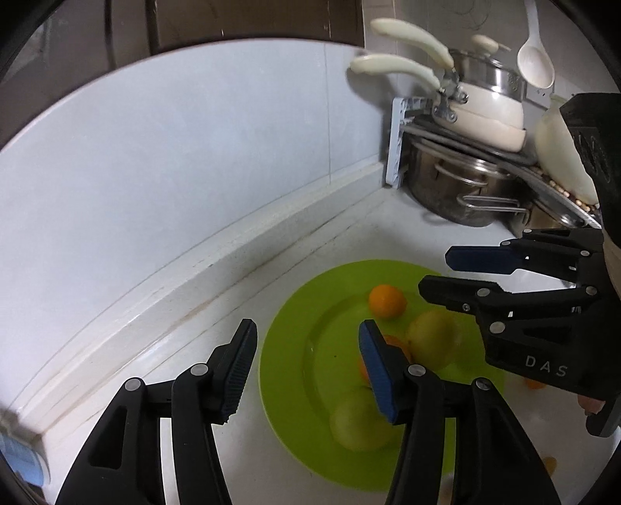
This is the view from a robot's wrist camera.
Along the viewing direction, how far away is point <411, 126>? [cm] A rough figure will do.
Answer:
Estimated at 29 cm.
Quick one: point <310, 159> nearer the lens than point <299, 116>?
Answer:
no
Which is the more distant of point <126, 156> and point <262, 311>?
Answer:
Point <262, 311> sits farther back.
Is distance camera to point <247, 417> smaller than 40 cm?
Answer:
yes
